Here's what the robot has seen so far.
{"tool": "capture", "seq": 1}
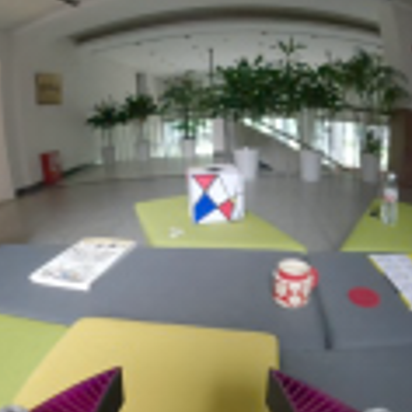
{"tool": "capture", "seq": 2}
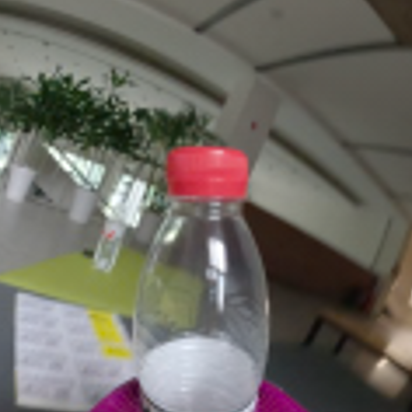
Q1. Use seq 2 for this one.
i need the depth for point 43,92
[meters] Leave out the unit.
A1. 3.12

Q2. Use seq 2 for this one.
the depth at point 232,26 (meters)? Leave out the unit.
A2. 3.58

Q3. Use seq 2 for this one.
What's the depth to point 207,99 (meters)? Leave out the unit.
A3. 6.23

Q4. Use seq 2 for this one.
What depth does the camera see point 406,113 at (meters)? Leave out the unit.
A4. 3.40

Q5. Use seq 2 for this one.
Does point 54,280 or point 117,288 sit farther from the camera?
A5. point 117,288

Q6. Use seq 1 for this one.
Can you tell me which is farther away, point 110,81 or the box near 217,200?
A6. point 110,81

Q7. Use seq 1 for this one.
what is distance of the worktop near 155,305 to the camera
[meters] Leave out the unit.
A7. 0.72

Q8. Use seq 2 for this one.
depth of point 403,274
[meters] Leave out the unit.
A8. 7.65

